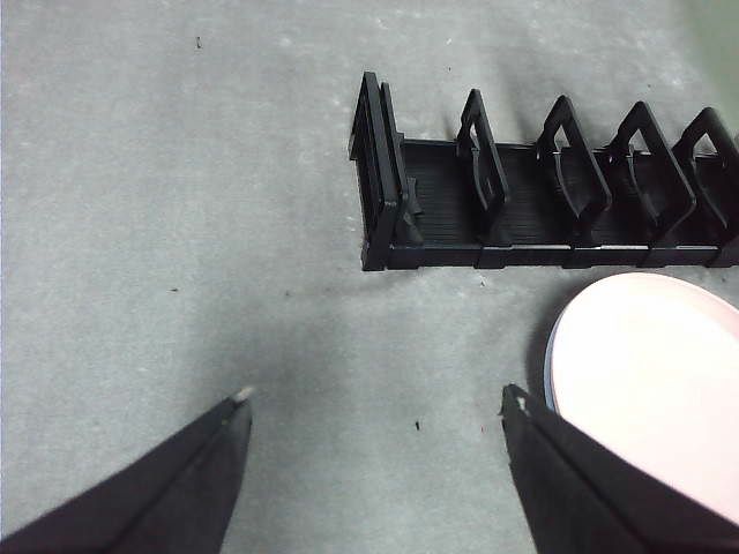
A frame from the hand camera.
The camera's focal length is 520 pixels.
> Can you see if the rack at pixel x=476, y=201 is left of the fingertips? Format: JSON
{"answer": false}
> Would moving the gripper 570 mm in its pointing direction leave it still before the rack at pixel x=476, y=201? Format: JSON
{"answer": false}
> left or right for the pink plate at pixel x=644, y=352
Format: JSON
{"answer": "right"}
